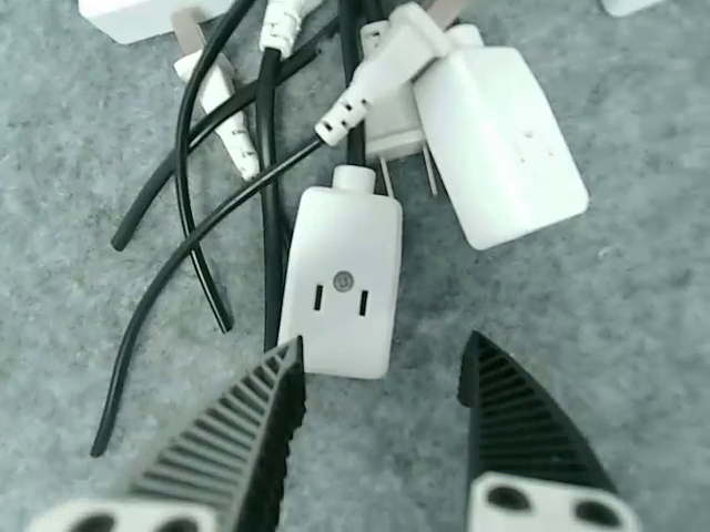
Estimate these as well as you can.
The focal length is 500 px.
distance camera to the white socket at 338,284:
0.133m
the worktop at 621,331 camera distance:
0.139m
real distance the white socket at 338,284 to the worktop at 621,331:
0.079m
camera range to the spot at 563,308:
0.142m
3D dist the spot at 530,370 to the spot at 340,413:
0.057m
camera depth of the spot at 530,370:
0.143m
